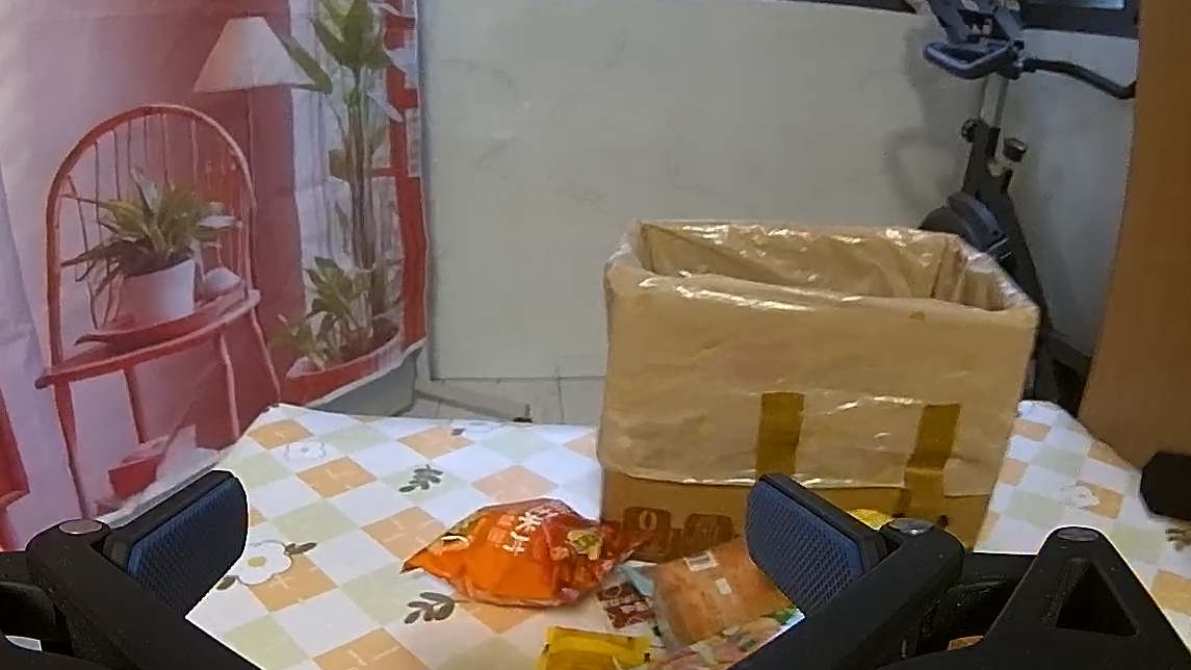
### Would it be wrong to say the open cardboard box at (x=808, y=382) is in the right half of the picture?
no

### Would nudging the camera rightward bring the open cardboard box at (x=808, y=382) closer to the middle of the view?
yes

